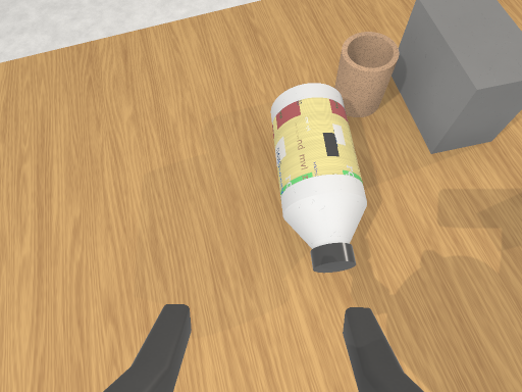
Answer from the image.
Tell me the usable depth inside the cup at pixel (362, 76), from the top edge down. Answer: 57 mm.
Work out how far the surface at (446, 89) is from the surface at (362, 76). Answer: 65 mm.
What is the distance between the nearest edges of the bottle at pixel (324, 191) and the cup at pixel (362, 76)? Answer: 17 mm.
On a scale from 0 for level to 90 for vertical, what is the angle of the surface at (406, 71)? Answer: 90 degrees.
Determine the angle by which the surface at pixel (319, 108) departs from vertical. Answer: 82 degrees.
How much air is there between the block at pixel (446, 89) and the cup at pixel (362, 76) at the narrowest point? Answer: 20 mm.
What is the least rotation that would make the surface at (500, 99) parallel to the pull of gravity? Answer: 0 degrees.
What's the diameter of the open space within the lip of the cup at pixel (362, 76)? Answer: 38 mm.
